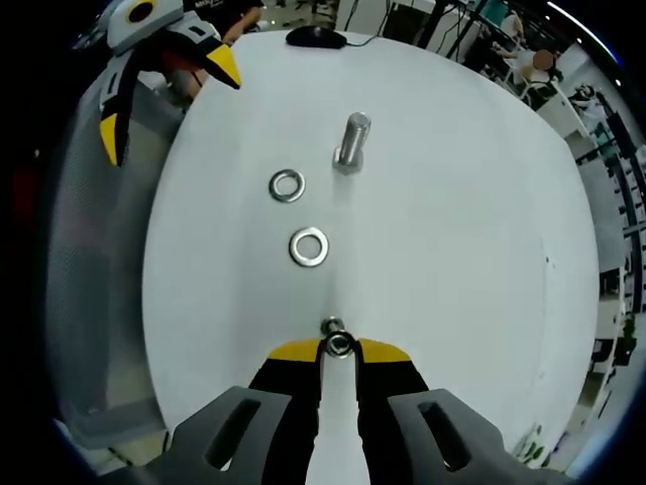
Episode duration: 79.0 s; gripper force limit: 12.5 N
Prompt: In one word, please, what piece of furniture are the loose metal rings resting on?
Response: Table

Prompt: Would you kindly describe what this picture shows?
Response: A robot gripper holds a small metal part above a white table with metal rings and an upright bolt on it, while another gripper is visible at the upper left.

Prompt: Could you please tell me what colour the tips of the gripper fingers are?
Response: Yellow

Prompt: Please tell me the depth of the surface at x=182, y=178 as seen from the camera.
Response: about 19.3 centimetres

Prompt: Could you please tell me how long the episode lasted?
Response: The episode lasted 79.0 s.

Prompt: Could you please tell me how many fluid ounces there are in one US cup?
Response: 8 fluid ounces

